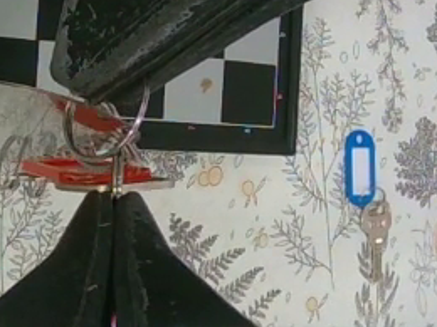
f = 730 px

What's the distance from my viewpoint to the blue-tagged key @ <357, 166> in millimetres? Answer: 481 millimetres
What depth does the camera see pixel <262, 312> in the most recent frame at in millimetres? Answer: 452 millimetres
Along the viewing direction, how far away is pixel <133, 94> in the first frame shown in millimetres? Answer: 148 millimetres
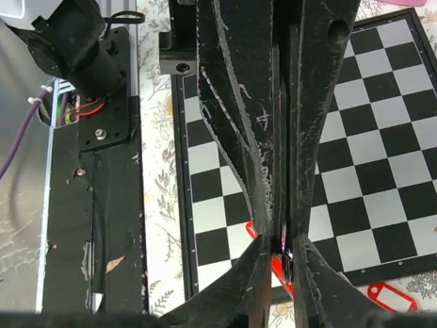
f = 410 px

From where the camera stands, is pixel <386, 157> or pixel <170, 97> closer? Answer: pixel <386, 157>
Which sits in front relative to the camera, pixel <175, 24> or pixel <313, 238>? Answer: pixel <175, 24>
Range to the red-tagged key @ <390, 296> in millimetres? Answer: 360 millimetres
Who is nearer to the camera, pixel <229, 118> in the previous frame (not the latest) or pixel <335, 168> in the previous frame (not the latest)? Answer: pixel <229, 118> in the previous frame (not the latest)
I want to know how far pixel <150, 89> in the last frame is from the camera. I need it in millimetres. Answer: 578 millimetres
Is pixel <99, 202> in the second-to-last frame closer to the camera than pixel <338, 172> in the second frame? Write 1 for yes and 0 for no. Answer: 1
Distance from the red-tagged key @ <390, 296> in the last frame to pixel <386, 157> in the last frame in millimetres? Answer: 142 millimetres
